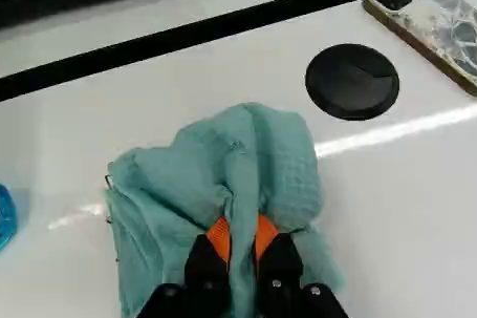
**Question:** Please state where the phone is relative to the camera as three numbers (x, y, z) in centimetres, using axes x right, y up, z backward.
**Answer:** [21.2, 15.5, -24.9]

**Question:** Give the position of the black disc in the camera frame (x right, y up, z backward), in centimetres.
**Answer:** [11.1, 10.0, -24.7]

